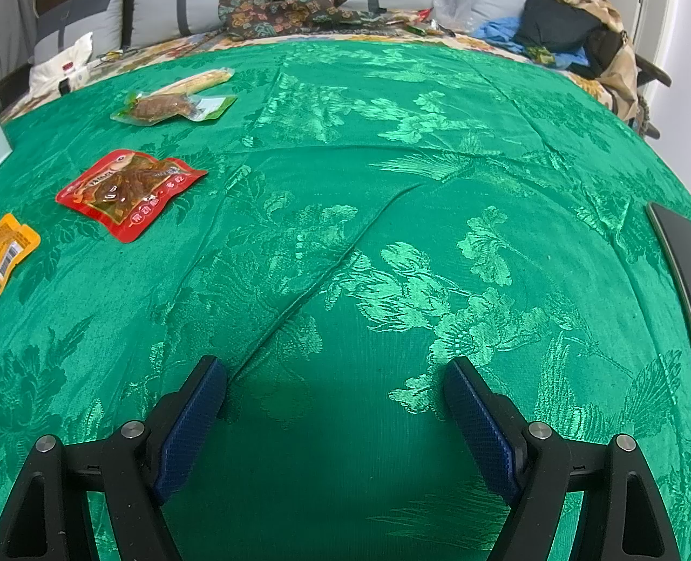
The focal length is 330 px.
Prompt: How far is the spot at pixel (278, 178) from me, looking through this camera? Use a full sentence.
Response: From the viewpoint of this photo, the spot at pixel (278, 178) is 0.188 m away.

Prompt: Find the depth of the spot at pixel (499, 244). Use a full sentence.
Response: By my estimate, the spot at pixel (499, 244) is 0.159 m from the camera.

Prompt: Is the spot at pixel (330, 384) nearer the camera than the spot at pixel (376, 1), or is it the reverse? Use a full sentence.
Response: Looking at the spot at pixel (330, 384) and the spot at pixel (376, 1), the camera sits closer to the spot at pixel (330, 384).

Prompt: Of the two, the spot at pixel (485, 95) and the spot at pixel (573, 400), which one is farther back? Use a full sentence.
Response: From the camera's viewpoint, the farther of the spot at pixel (485, 95) and the spot at pixel (573, 400) is the spot at pixel (485, 95).

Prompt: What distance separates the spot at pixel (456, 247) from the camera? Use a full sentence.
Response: The camera is separated from the spot at pixel (456, 247) by 0.157 m.

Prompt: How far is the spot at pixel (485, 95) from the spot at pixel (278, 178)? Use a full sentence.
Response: The distance separating the spot at pixel (485, 95) and the spot at pixel (278, 178) is roughly 0.255 m.

